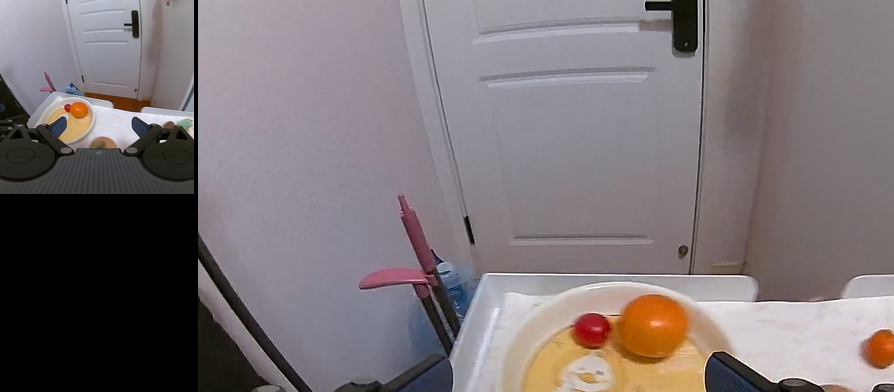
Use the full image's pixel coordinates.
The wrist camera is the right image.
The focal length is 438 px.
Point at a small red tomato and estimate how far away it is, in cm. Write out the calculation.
Pixel: (591, 330)
Edge pixels: (574, 324), (609, 337)
Size in pixels = √((609 − 574)² + (337 − 324)²) = 37 px
Actual size ≈ 3.2 cm
Distance = focal length × actual size ÷ size in pixels = 438 × 3.2 ÷ 37 = 37.9 cm
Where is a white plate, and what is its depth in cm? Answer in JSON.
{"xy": [510, 370], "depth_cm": 34.9}
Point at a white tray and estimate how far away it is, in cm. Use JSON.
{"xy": [474, 317], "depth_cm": 38.8}
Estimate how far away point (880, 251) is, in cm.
57.7
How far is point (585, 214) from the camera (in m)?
1.394
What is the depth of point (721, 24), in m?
0.980
